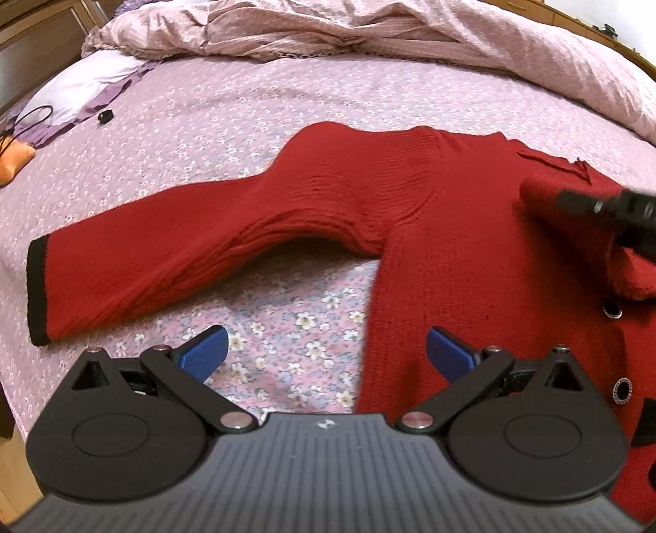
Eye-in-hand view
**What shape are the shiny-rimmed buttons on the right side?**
Round

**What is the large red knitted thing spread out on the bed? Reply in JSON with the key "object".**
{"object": "cardigan"}

**Tell me which of the surface at (532, 157) and the surface at (510, 124) is more distant from the lens.**
Looks like the surface at (510, 124).

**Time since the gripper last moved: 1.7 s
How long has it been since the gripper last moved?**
1.7 s

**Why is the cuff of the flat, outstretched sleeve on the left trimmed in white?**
It isn't; the trim is black.

